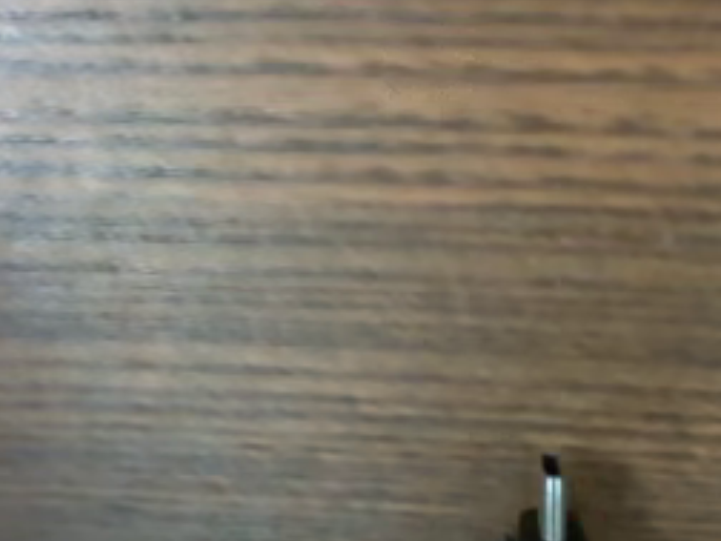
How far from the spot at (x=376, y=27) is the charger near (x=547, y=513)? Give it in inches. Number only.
2.1
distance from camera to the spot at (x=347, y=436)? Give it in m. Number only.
0.102
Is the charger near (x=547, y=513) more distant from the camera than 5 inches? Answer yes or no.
No.
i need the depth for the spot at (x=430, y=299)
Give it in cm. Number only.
9.9
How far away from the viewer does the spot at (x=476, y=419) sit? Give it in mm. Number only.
99
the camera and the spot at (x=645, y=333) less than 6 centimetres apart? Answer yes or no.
No.
